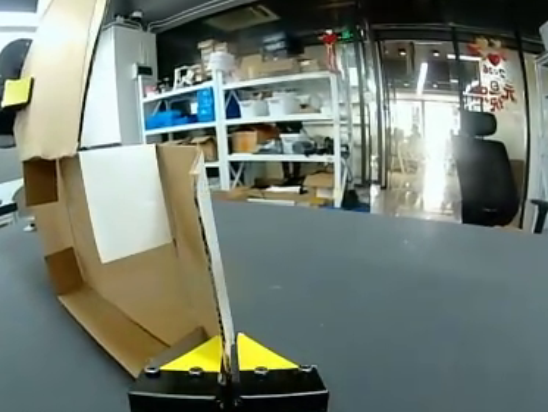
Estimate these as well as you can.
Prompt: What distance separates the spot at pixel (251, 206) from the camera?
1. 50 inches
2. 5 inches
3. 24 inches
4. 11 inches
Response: 3.

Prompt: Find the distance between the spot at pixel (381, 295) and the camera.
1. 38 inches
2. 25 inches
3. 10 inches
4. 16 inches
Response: 3.

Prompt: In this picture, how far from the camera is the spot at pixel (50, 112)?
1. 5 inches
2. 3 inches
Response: 1.

